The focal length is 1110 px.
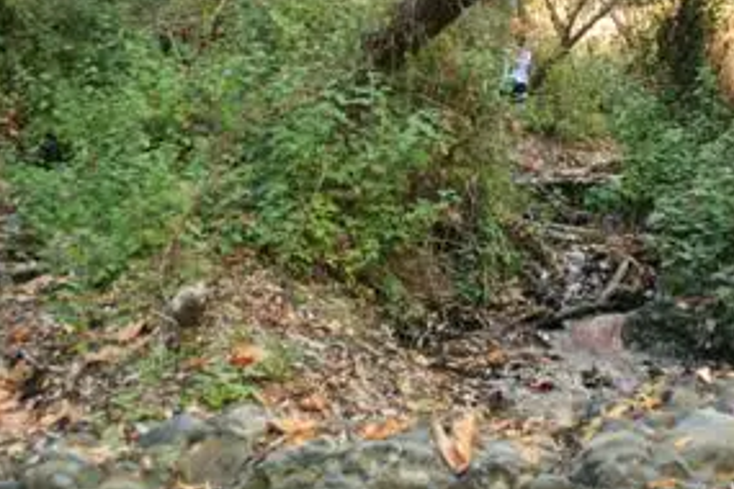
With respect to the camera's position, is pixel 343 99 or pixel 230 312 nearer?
pixel 230 312

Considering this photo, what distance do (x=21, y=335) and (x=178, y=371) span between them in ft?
3.74

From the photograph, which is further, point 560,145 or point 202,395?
point 560,145

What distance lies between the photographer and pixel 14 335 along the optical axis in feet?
20.0

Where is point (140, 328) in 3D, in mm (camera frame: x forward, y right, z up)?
(5862, -1201, -441)

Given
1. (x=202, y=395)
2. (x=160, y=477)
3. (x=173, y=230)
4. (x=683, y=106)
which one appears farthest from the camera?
(x=683, y=106)

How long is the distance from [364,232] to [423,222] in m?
0.55

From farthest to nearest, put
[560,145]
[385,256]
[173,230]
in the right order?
[560,145], [385,256], [173,230]

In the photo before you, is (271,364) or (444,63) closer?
(271,364)

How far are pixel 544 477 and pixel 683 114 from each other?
8.13 meters

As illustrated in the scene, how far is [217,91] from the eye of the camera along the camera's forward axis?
7.82 meters

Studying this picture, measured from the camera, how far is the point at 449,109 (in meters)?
8.41

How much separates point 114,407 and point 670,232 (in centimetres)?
502

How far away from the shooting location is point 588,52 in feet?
50.3

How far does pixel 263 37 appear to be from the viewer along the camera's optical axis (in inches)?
376

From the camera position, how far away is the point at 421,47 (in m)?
8.29

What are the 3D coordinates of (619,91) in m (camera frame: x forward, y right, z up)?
(12.26, 2.80, 1.70)

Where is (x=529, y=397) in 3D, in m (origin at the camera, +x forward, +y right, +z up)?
(6.95, 1.01, -0.95)

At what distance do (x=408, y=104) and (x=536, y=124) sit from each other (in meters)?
5.54

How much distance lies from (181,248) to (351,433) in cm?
206

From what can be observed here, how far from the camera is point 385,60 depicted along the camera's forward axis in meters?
8.29

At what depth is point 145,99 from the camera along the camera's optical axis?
8.00m

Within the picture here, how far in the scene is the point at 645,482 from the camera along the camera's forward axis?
3767 mm
